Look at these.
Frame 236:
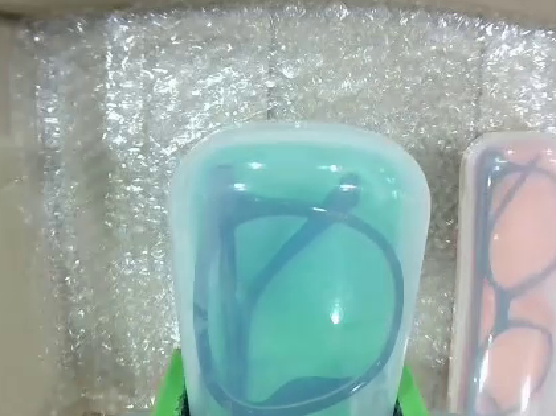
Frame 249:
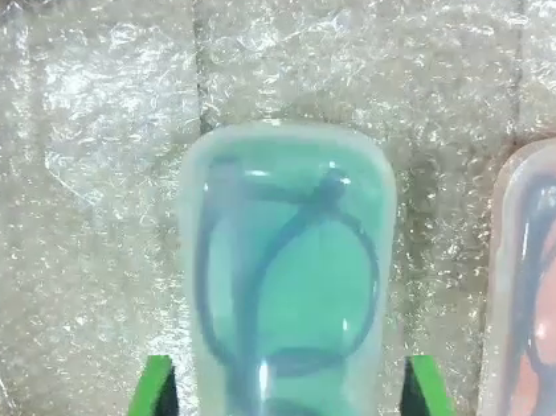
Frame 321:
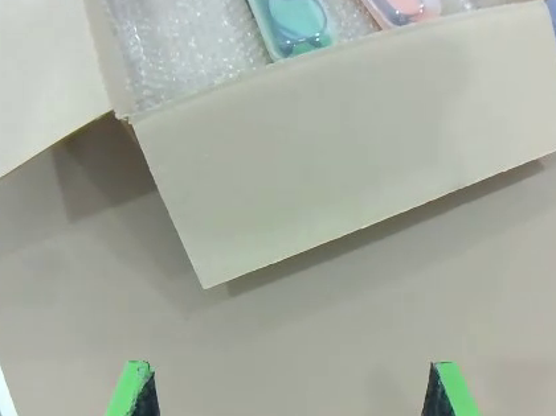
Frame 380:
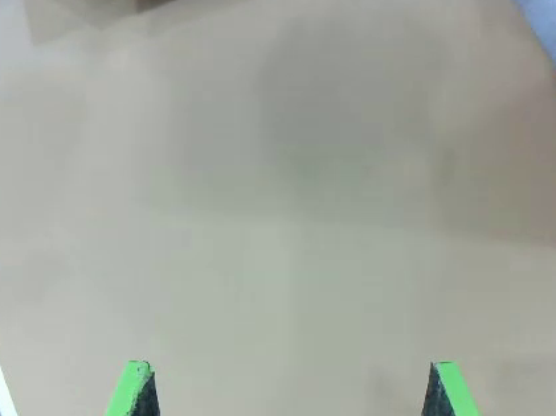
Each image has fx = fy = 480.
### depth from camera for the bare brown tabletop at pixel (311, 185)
About 389 mm.

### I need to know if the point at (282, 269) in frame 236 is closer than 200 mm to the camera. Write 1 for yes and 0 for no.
1

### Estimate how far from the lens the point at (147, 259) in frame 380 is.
About 373 mm.

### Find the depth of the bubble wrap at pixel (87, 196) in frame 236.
About 241 mm.

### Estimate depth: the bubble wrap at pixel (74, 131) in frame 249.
About 154 mm.

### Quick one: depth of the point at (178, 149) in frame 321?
About 306 mm.

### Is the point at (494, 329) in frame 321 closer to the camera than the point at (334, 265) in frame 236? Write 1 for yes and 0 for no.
0

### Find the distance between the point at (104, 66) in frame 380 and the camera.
About 419 mm.

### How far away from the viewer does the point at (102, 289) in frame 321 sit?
About 367 mm.

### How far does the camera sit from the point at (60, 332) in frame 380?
About 358 mm.

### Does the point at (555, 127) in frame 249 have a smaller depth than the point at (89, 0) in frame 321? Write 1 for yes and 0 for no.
1

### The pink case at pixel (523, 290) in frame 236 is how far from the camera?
About 200 mm.

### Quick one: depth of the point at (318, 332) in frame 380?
About 359 mm.

